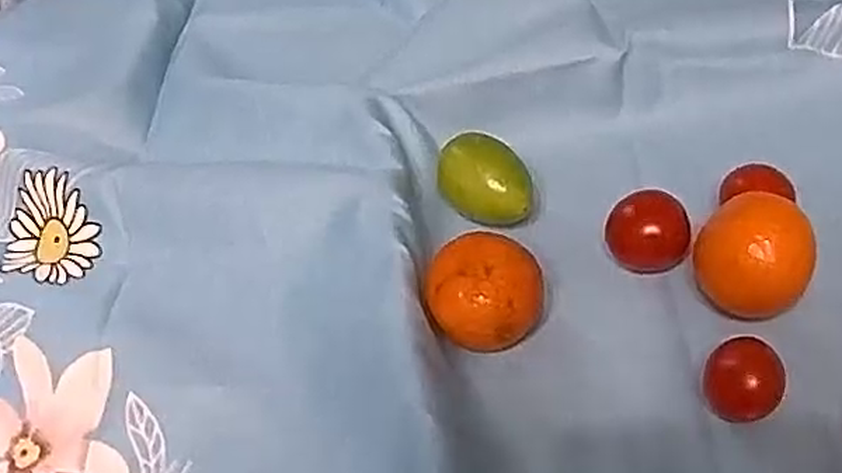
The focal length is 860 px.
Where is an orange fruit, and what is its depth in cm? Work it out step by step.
Pixel: (754, 249)
Opposite edges: (692, 256), (816, 256)
Span in pixels = 816 - 692 = 124 px
Physical span ≈ 4.5 cm
Depth = focal length * physical span / span in pixels = 860 * 4.5 / 124 = 31.2 cm
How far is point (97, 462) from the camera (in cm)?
28.9
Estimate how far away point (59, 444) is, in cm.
29.4
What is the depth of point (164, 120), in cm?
40.5
